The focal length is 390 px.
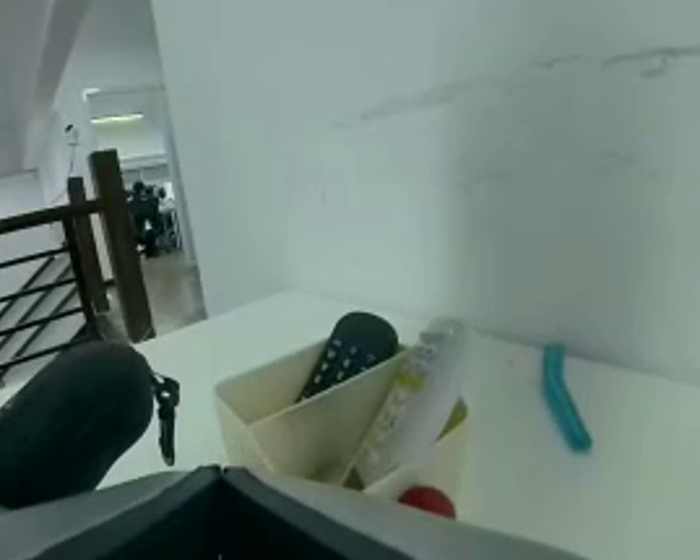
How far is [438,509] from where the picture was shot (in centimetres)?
17.6

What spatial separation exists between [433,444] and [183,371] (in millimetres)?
366

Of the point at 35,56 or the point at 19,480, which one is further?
the point at 35,56

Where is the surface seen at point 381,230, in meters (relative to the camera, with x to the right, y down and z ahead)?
(0.045, -0.069, 0.565)

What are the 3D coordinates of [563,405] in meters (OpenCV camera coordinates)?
(0.185, 0.103, 0.331)

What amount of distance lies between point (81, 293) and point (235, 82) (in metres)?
1.728

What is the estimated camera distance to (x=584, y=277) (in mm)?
397

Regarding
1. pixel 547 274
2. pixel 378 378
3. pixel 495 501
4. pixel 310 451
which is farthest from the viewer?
pixel 547 274

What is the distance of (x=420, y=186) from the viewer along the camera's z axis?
50.3 centimetres

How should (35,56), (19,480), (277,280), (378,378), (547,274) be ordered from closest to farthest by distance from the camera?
(19,480)
(378,378)
(547,274)
(277,280)
(35,56)

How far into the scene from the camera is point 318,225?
648 millimetres

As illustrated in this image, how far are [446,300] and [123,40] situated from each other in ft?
14.519

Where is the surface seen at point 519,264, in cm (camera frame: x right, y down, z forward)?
(18.6, -1.7, 44.2)

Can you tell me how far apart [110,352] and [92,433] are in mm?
39

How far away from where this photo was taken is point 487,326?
0.487m

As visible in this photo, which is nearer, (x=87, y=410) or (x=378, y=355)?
(x=87, y=410)

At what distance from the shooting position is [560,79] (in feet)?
1.179

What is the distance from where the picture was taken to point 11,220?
4.708 feet

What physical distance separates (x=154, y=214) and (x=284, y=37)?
476.5 centimetres

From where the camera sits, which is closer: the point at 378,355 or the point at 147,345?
the point at 378,355

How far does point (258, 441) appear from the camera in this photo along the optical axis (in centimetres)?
18.7

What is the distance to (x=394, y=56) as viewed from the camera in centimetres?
47.1

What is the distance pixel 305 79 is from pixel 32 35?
300.7 cm
